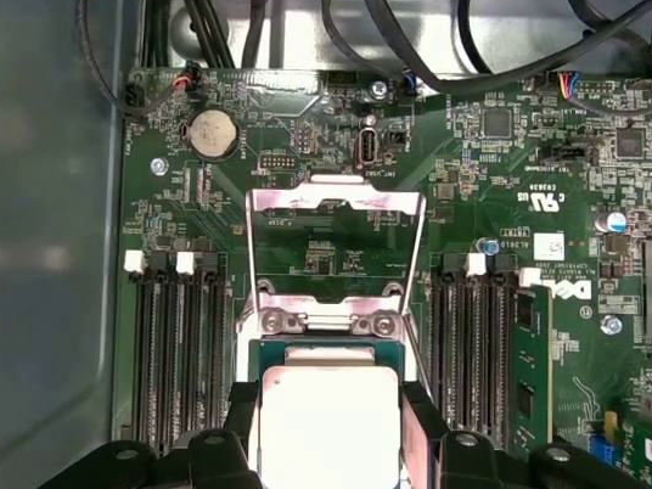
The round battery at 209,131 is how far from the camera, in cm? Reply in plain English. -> The round battery at 209,131 is at a depth of 20.3 centimetres.
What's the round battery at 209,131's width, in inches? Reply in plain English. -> The round battery at 209,131 has a width of 0.8 inches.
